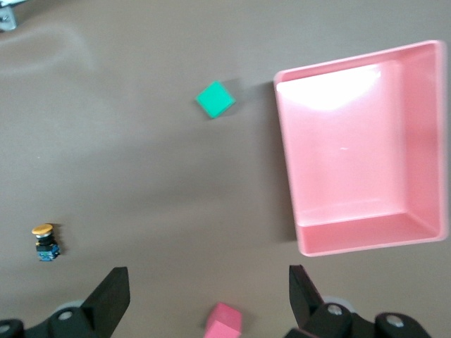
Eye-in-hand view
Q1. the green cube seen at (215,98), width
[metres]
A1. around 0.052 m

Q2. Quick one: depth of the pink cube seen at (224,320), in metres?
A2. around 0.599 m

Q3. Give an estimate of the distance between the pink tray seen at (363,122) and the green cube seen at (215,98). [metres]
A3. around 0.283 m

